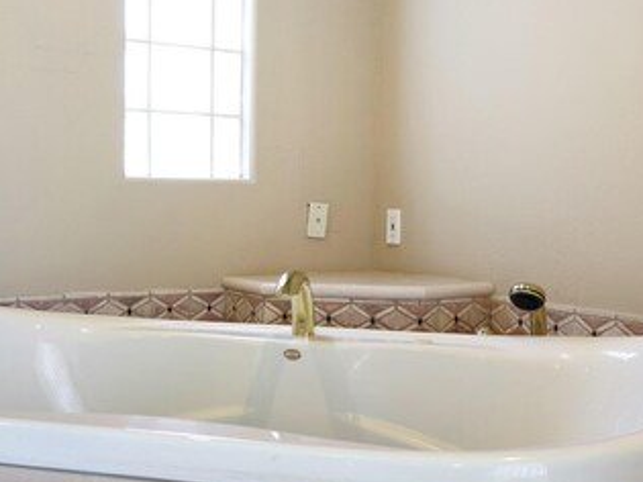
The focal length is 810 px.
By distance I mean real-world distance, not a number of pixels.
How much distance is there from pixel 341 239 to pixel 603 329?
0.96 metres

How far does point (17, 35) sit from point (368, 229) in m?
1.28

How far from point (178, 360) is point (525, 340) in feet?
2.57

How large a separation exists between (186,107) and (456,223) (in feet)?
2.97

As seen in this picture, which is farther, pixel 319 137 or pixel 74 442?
pixel 319 137

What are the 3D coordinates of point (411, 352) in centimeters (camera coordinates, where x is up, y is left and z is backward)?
(-24, -19, -178)

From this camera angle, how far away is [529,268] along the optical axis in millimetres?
2233

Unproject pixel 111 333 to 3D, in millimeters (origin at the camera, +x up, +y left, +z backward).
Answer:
(-219, 499, -1911)

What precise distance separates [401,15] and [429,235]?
2.42 feet

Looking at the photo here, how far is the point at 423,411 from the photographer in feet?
5.81

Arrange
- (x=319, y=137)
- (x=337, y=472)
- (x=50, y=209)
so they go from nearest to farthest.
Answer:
1. (x=337, y=472)
2. (x=50, y=209)
3. (x=319, y=137)

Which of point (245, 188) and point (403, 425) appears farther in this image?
point (245, 188)

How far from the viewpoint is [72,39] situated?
2.21m

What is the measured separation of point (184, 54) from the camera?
8.16ft

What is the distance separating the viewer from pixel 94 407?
6.21ft

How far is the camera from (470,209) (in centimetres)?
241

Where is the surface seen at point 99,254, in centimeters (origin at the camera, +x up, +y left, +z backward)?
(-4, 64, -229)

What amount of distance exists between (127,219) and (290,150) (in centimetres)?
59

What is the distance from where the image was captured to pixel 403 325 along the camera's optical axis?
2.23 meters

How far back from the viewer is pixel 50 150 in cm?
220

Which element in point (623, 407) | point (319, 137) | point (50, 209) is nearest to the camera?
point (623, 407)

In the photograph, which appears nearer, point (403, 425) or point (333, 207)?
point (403, 425)

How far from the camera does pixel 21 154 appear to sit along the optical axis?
2157mm
